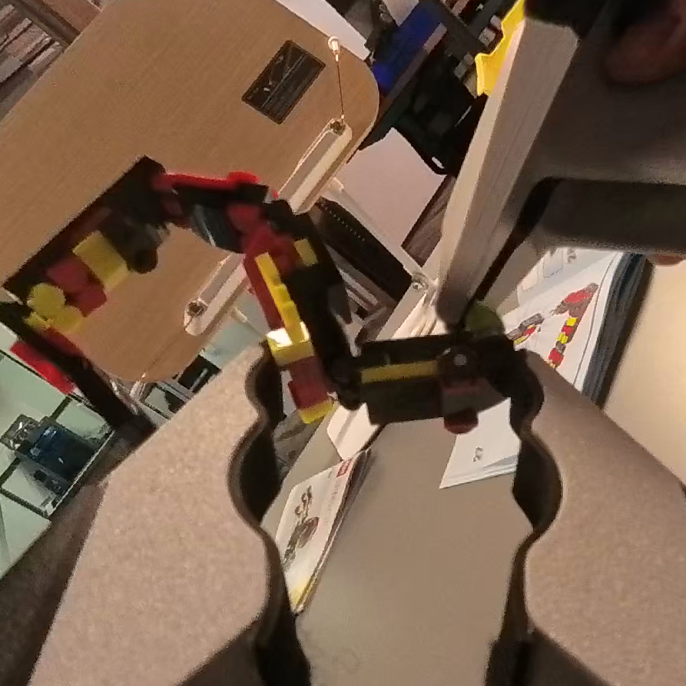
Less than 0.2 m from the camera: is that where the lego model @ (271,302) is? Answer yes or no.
Yes.
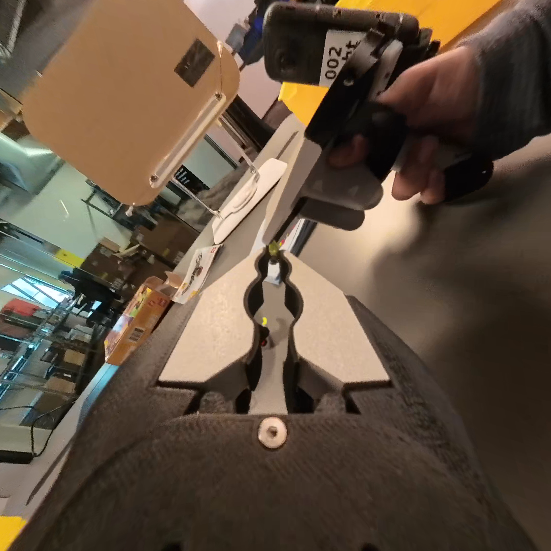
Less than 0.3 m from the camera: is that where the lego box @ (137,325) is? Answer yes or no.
No.
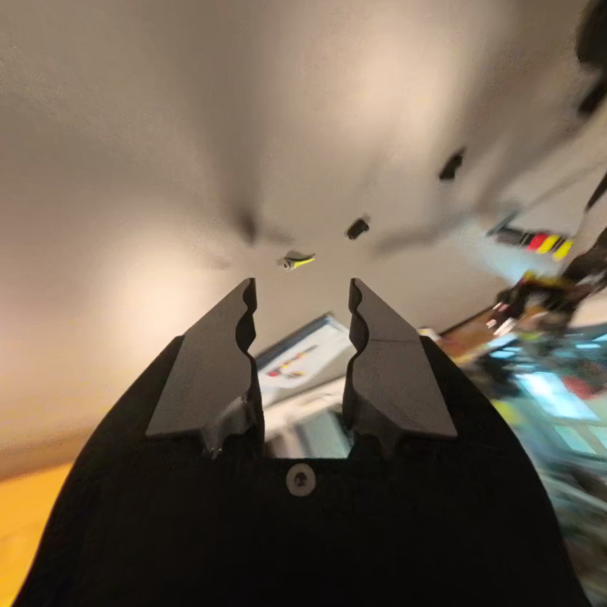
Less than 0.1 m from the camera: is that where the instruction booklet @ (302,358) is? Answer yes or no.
No.
